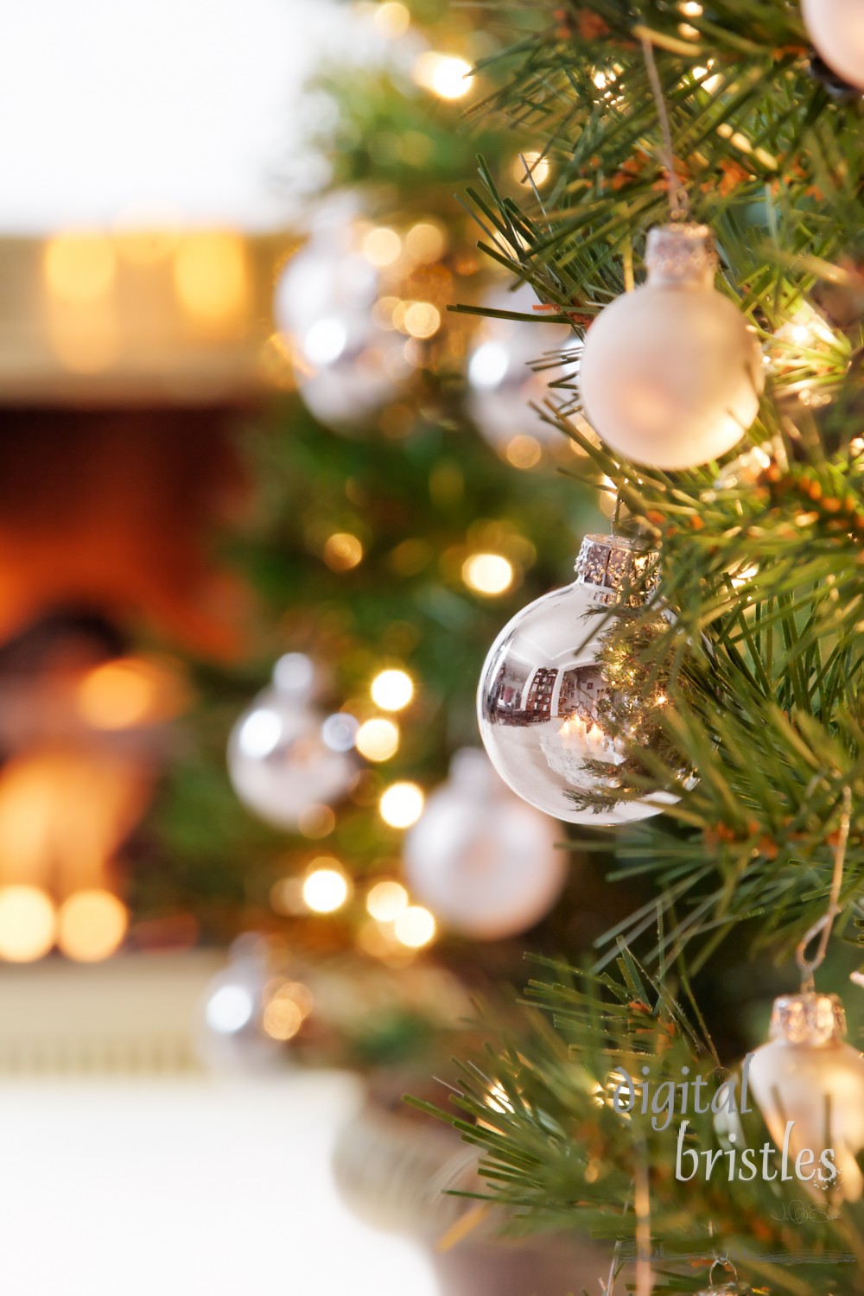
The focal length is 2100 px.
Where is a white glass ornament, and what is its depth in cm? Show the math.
Position in the image: (560, 689)
Endpoints: (542, 808), (588, 536)
Apparent size = sqrt((588 - 542)^2 + (808 - 536)^2) = 276 px
Actual size ≈ 6.7 cm
Depth = focal length * actual size / apparent size = 2100 * 6.7 / 276 = 51.0 cm
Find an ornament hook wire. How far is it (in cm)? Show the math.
Position in the image: (832, 907)
Endpoints: (803, 993), (850, 788)
Apparent size = sqrt((850 - 803)^2 + (993 - 788)^2) = 210 px
Actual size ≈ 4.7 cm
Depth = focal length * actual size / apparent size = 2100 * 4.7 / 210 = 47.0 cm
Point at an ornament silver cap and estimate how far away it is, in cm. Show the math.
Position in the image: (615, 568)
Endpoints: (579, 549), (653, 587)
Apparent size = sqrt((653 - 579)^2 + (587 - 549)^2) = 83 px
Actual size ≈ 2.0 cm
Depth = focal length * actual size / apparent size = 2100 * 2.0 / 83 = 50.6 cm
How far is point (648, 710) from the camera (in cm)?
50.3
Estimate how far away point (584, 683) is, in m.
0.503
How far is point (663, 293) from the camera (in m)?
0.453
